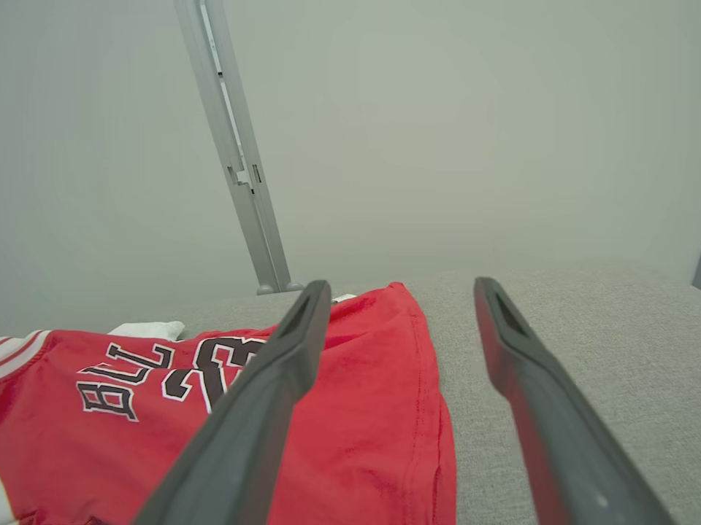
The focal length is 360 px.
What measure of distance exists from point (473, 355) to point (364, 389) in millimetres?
103

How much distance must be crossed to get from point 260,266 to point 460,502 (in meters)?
0.688

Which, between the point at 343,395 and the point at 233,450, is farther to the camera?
the point at 343,395

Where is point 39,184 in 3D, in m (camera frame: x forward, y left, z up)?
(0.789, 0.638, 0.160)

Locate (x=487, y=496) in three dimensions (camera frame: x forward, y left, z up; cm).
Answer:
(20.7, -8.2, -14.0)

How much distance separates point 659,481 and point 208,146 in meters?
0.789

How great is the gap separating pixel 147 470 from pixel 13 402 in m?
0.168

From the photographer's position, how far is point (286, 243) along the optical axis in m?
0.798

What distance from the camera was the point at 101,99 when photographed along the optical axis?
2.324 ft

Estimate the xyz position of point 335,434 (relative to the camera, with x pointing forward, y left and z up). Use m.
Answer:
(0.261, 0.010, -0.124)

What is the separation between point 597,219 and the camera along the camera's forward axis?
713mm

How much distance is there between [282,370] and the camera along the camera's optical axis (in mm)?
83

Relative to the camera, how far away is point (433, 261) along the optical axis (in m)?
0.782

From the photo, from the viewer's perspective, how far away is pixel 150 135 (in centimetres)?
72.9

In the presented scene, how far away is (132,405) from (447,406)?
24.6 centimetres

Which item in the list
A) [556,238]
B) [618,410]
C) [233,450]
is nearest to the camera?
[233,450]

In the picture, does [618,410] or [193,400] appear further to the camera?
[193,400]

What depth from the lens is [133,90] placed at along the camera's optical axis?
69.6cm

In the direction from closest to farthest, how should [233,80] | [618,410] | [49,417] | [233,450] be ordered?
[233,450] < [618,410] < [49,417] < [233,80]

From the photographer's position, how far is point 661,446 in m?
0.211

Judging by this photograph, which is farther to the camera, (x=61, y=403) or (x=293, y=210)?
(x=293, y=210)

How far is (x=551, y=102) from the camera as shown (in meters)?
0.632

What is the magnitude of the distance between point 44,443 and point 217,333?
148 millimetres
